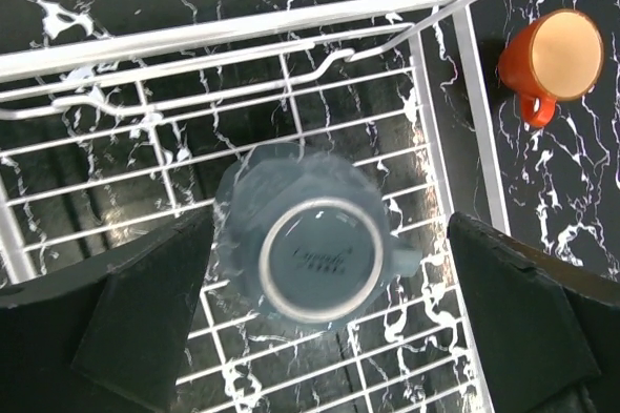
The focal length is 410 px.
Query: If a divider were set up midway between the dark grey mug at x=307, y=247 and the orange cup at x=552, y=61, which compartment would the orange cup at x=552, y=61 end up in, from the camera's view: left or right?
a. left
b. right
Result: b
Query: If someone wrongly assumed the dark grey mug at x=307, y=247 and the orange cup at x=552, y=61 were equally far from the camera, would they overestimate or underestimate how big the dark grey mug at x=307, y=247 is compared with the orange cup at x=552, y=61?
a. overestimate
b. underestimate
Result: a
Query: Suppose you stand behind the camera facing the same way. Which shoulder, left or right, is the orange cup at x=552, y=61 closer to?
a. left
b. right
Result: b
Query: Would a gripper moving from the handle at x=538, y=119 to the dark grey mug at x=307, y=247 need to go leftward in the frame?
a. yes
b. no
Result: a
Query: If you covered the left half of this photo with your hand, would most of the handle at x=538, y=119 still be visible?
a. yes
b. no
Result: a
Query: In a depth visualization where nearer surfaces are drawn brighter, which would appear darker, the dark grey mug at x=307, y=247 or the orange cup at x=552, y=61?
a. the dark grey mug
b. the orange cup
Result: b
